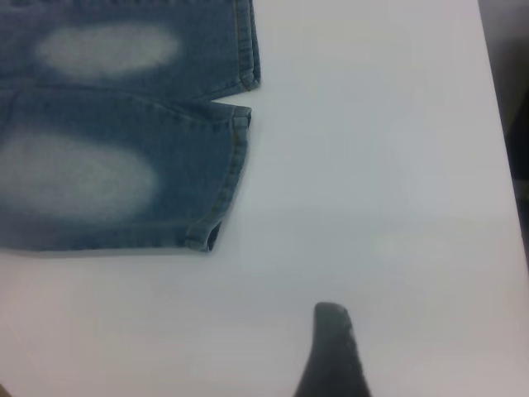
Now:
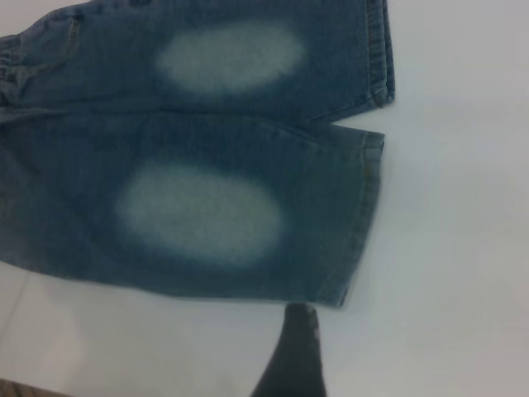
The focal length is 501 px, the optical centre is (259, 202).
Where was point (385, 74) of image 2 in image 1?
[252, 64]
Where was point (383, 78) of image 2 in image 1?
[251, 67]
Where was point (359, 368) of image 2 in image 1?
[226, 302]
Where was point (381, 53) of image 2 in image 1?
[248, 49]
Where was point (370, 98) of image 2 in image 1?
[239, 82]
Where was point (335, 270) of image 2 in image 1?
[205, 219]
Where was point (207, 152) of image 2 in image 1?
[81, 123]
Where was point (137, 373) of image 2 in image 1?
out of view
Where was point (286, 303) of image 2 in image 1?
[156, 252]
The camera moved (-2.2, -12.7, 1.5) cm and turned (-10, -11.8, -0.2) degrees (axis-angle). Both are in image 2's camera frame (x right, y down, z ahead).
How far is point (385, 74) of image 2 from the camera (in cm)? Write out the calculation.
Match in image 1: (252, 64)
Lens distortion: small
Without the rotation = (252, 64) rotated by (10, 11.8, 0.2) degrees = (360, -40)
Parallax in y = -40 − 74 = -114 px
Pixels from centre = -40 − 202 = -242 px
Depth = (focal length × move down − pixels from centre × move ahead) / parallax = (501 × (-12.7) − (-242) × 1.5) / (-114) = (-6362.7 − (-363)) / (-114) = -5999.7 / (-114) = 52.6 cm
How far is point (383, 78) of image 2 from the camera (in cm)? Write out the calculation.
Match in image 1: (251, 67)
Lens distortion: small
Without the rotation = (251, 67) rotated by (10, 11.8, 0.2) degrees = (359, -36)
Parallax in y = -36 − 78 = -114 px
Pixels from centre = -36 − 202 = -238 px
Depth = (focal length × move down − pixels from centre × move ahead) / parallax = (501 × (-12.7) − (-238) × 1.5) / (-114) = (-6362.7 − (-357)) / (-114) = -6005.7 / (-114) = 52.7 cm
